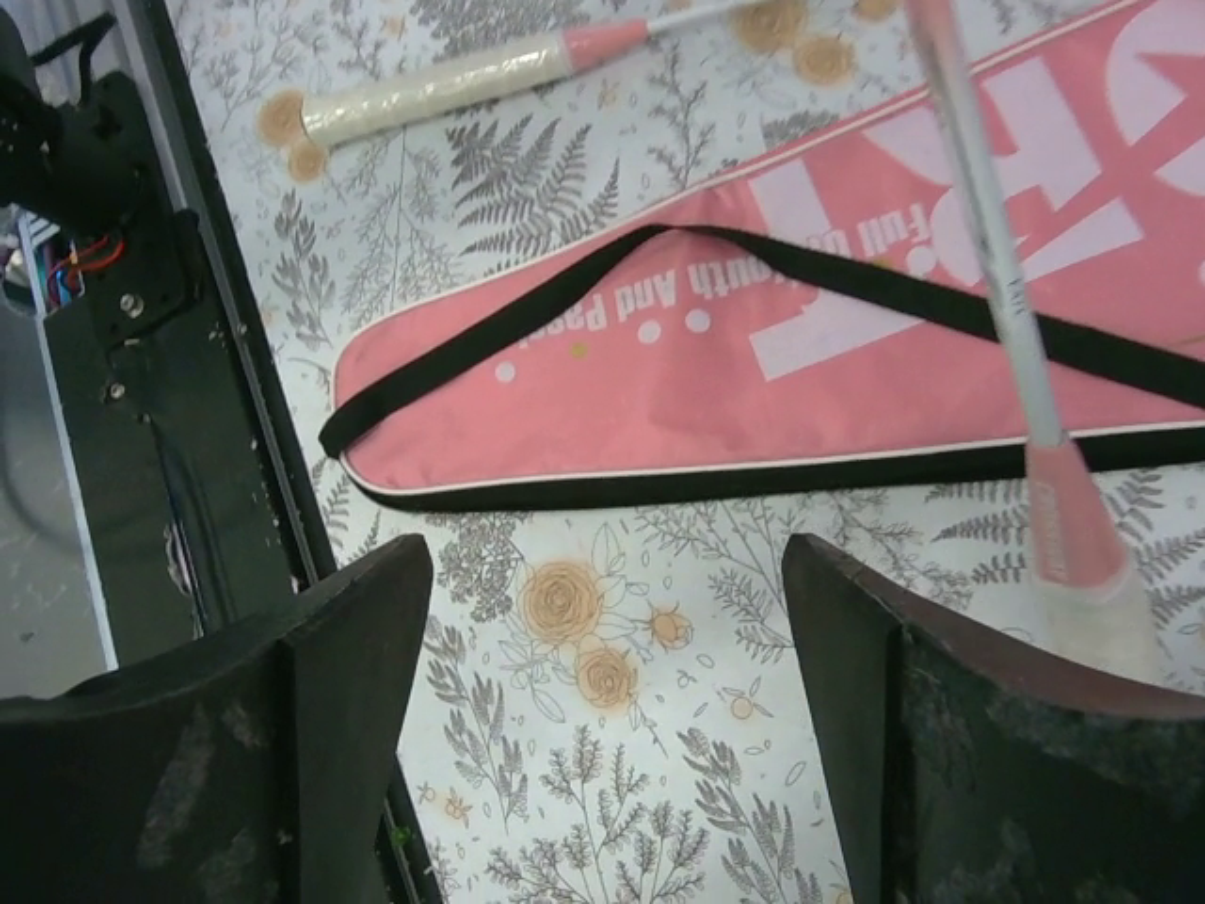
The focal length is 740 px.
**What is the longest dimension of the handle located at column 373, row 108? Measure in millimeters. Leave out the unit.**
161

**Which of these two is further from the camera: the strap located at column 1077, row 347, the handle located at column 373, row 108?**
handle

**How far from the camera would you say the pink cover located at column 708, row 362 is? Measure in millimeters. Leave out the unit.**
350

